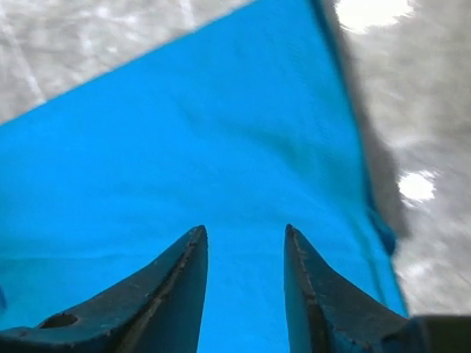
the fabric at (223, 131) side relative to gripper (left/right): left
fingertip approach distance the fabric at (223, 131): 77 mm
